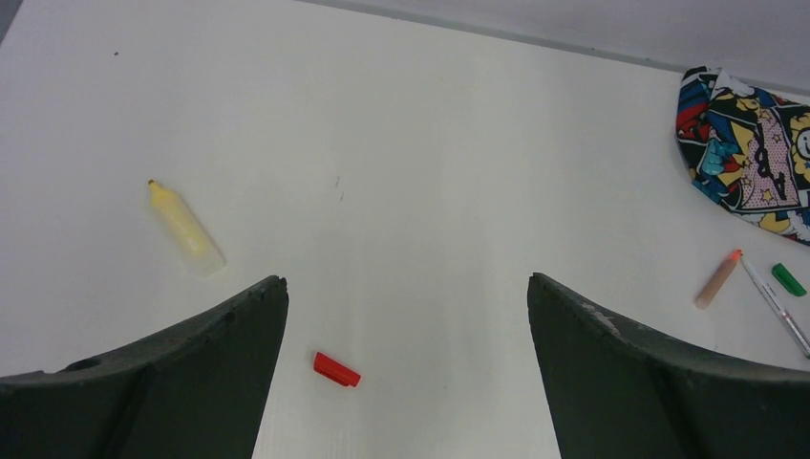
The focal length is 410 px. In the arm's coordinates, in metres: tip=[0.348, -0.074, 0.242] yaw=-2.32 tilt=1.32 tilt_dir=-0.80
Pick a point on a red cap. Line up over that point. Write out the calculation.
Red cap: pixel (328, 367)
Going straight down, the gripper lands at: (354, 361)
Error right in the picture ~ -0.023 m
Error up in the picture ~ -0.006 m
Picture right, in the arm's axes = (cos(yaw), sin(yaw)) = (cos(-2.32), sin(-2.32)) = (-0.681, -0.732)
Picture up, in the arm's axes = (-sin(yaw), cos(yaw)) = (0.732, -0.681)
Move = error right * picture right + error up * picture up = -0.023 * (-0.681, -0.732) + (-0.006) * (0.732, -0.681) = (0.011, 0.021) m
Goal = tip + move = (0.348, -0.074) + (0.011, 0.021) = (0.359, -0.053) m
Distance to move = sqrt(0.011**2 + 0.021**2) = 0.024 m
Lined up to begin with (within 0.02 m)? 0.024 >= 0.02, so no
